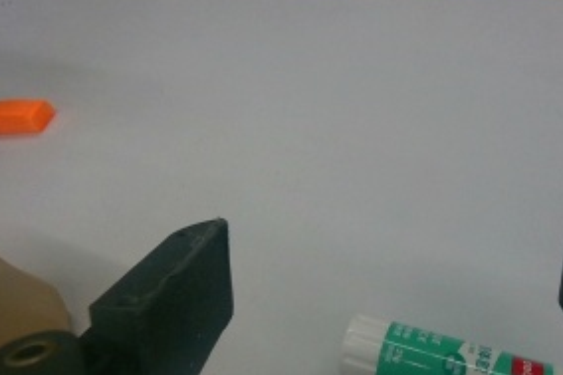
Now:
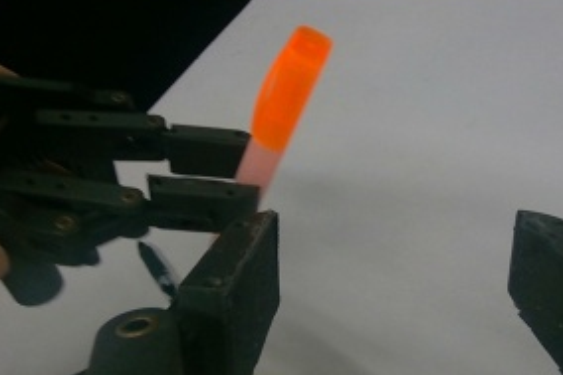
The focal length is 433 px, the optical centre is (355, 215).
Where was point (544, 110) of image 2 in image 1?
[284, 65]
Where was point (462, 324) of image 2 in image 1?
[185, 210]
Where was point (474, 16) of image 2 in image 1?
[248, 1]
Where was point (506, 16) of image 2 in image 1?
[272, 4]
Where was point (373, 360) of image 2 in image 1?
[97, 247]
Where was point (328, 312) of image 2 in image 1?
[60, 215]
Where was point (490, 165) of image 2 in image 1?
[235, 101]
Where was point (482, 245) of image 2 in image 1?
[215, 154]
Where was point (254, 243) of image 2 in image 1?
on the gripper
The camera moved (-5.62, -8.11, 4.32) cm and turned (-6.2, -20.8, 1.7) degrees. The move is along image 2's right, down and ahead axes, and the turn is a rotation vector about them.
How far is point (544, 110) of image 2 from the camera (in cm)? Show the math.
Match in image 1: (284, 65)
Lens distortion: small
Without the rotation = (284, 65) rotated by (6.2, 20.8, -1.7) degrees = (438, 9)
Parallax in x = 438 - 544 = -106 px
Pixels from centre = 438 - 355 = 83 px
Depth = (focal length * move right - pixels from centre * move ahead) / parallax = (433 * (-5.62) - 83 * 4.32) / (-106) = (-2433.46 - 358.56) / (-106) = -2792.02 / (-106) = 26.3 cm
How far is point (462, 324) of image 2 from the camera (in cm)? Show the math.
Match in image 1: (185, 210)
Lens distortion: small
Without the rotation = (185, 210) rotated by (6.2, 20.8, -1.7) degrees = (349, 167)
Parallax in y = 167 - 324 = -157 px
Pixels from centre = 167 - 215 = -48 px
Depth = (focal length * move down - pixels from centre * move ahead) / parallax = (433 * (-8.11) - (-48) * 4.32) / (-157) = (-3511.63 - (-207.36)) / (-157) = -3304.27 / (-157) = 21.0 cm
